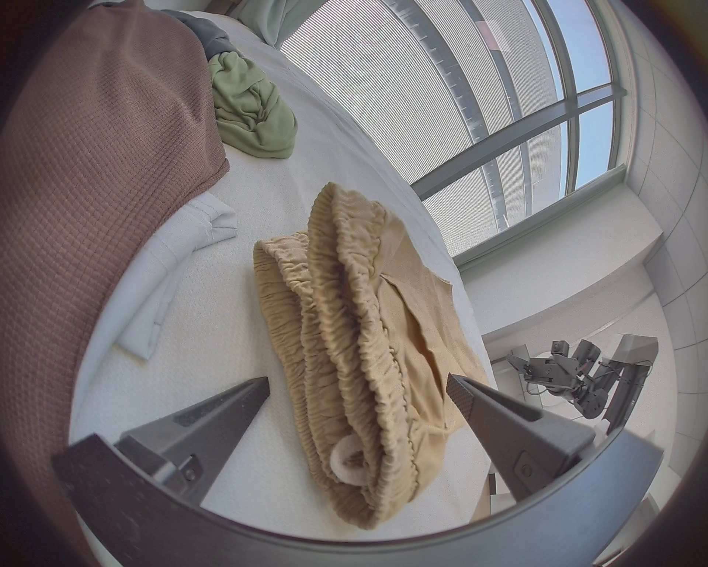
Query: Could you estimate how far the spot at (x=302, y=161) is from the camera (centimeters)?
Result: About 19 cm.
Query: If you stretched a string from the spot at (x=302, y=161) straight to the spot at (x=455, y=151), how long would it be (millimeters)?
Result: It's about 1483 mm.
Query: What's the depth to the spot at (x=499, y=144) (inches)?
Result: Depth: 37 in.
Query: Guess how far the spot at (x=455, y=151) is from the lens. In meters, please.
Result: It's 1.12 m away.
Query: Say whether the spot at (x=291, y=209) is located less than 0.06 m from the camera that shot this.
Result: No.
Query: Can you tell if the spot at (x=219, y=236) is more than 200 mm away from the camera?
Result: No.
